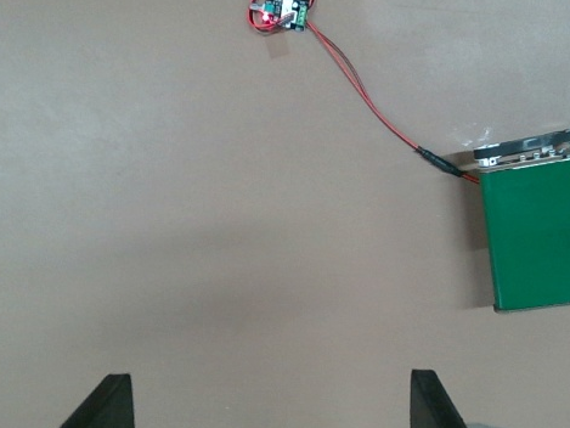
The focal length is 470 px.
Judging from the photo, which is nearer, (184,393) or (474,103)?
(474,103)

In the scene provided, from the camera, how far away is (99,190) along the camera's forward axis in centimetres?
60.2

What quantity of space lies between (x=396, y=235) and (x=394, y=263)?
0.035m

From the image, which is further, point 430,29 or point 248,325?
point 248,325

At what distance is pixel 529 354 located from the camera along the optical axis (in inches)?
22.12

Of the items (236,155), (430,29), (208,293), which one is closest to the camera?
(430,29)

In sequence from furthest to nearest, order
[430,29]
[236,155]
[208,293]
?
1. [208,293]
2. [236,155]
3. [430,29]

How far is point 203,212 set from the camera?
23.16 inches

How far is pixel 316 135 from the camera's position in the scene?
551 mm

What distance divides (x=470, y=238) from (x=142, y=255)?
407 millimetres

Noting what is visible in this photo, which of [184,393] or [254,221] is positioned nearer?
[254,221]

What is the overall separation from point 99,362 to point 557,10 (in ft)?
2.321

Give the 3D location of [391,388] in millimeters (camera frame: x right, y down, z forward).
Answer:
(136, 221, 595)

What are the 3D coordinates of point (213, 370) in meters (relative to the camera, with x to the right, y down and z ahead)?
(-0.094, 0.205, 0.626)

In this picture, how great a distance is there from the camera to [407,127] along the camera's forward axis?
0.534 m

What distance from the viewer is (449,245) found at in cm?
55.2

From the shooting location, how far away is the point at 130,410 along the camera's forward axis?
0.154m

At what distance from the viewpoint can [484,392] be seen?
0.579 meters

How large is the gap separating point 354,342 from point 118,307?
12.22 inches

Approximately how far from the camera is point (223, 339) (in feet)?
2.022

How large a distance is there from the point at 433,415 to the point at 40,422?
718 mm

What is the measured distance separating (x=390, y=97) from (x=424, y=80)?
0.138 ft

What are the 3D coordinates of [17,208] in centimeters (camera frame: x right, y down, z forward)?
(-34.7, -0.7, 62.3)
